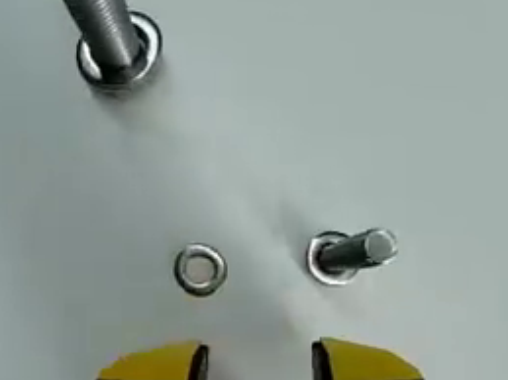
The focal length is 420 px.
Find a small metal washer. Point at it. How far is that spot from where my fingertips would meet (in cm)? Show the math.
Where the fingertips would meet: at (280, 330), depth ≈ 12.8 cm
Small metal washer: at (197, 253), depth ≈ 15.1 cm
Forward = object depth - fingertip depth = 15.1 - 12.8 = 2.3 cm
Right of the fingertips ≈ -2.9 cm
Down from the fingertips ≈ -2.1 cm
Distance = √(forward² + right² + down²) = √(2.3² + (-2.9)² + (-2.1)²) = 4.3 cm
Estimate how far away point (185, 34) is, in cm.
17.8
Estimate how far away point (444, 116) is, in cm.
17.2
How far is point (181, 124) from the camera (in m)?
0.17
